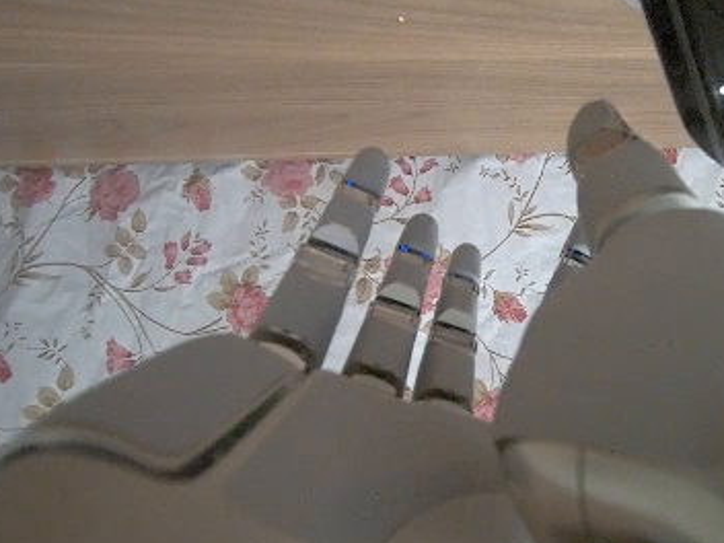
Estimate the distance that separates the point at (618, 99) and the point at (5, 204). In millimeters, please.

~711mm

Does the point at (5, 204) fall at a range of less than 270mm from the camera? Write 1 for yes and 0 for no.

0

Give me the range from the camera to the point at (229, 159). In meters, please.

~0.611m

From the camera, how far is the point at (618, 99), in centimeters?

~42.5cm

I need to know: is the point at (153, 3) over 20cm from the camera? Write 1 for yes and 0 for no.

1

